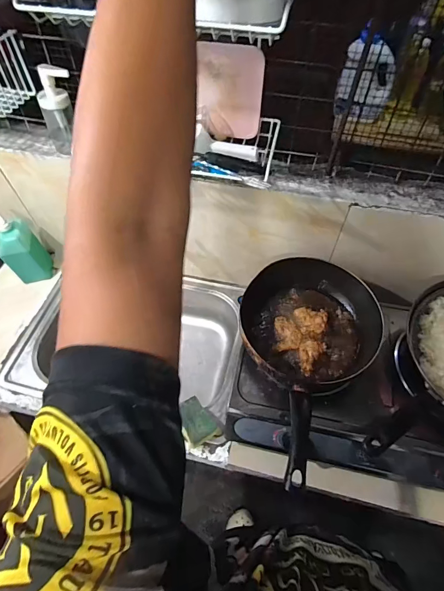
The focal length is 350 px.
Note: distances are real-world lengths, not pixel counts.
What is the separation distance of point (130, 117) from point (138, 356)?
131 mm

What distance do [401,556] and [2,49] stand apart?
197.0 centimetres

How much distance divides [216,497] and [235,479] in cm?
10.7

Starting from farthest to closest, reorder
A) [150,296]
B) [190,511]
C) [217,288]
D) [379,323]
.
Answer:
[190,511] > [217,288] > [379,323] > [150,296]

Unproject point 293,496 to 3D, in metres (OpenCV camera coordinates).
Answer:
(0.298, 0.841, 1.444)

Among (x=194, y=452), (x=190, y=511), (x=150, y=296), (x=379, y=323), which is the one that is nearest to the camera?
(x=150, y=296)

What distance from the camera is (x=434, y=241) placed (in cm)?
73.9

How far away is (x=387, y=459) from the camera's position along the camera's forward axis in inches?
27.14

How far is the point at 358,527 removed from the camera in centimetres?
139.6

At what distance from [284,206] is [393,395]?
458mm

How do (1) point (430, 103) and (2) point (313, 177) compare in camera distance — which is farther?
(2) point (313, 177)

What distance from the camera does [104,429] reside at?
0.16m

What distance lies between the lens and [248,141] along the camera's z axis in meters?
0.70

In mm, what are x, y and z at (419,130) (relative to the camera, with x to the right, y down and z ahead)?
(356, -297, 624)

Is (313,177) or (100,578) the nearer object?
(100,578)

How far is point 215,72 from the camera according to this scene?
0.61 meters

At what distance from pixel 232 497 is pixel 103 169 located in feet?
5.14

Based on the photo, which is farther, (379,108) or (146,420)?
(379,108)

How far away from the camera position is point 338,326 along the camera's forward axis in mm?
757

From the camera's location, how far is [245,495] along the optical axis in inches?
57.21

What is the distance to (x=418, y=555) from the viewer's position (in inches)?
52.14

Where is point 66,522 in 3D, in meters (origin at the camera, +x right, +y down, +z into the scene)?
(-0.067, 0.097, 0.148)

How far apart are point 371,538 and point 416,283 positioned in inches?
45.10
